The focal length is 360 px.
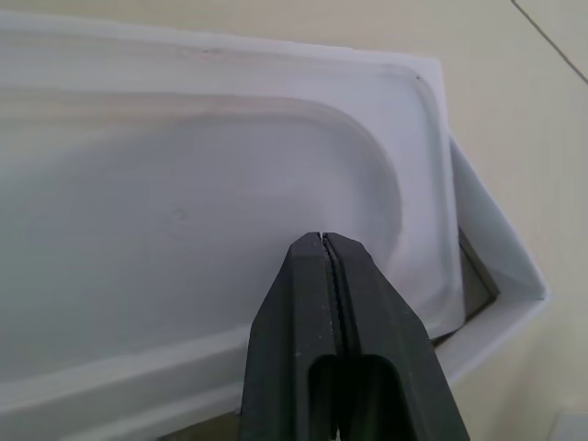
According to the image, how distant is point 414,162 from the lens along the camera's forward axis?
11.3cm

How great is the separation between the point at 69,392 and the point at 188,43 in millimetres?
83

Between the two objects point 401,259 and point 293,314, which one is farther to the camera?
point 401,259

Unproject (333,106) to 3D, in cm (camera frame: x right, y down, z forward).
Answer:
(1.3, -3.4, 10.6)

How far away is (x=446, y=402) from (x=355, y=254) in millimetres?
32

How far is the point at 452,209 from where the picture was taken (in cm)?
11.7

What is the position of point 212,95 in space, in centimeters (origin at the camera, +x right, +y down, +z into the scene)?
(-1.9, -3.2, 9.1)

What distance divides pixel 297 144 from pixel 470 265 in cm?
7.2

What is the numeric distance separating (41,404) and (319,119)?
0.306 ft

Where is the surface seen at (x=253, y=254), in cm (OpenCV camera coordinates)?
(-0.9, 0.9, 9.4)

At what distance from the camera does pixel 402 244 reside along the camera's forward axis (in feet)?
0.359

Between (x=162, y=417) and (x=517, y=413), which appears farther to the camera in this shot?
(x=517, y=413)

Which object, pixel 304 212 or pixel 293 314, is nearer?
pixel 293 314

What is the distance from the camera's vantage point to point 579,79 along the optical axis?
19.8cm

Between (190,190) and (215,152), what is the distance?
0.012m

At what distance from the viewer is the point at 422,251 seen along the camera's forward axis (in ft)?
0.365

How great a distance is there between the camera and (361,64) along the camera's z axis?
0.113 metres

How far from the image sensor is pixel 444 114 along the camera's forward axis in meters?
0.119

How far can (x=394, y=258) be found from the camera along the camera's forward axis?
0.108 metres

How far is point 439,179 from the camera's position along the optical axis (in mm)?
115

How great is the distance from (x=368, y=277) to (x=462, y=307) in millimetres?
61
